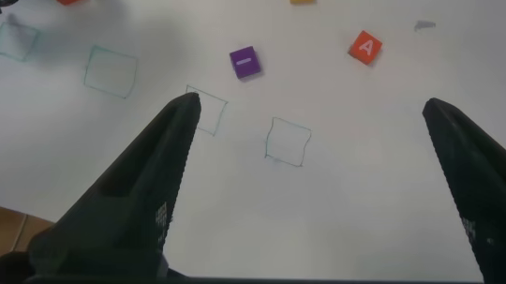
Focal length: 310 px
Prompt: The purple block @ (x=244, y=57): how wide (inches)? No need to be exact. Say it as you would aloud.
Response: One inch

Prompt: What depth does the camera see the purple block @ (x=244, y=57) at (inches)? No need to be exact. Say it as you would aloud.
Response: Fourteen inches

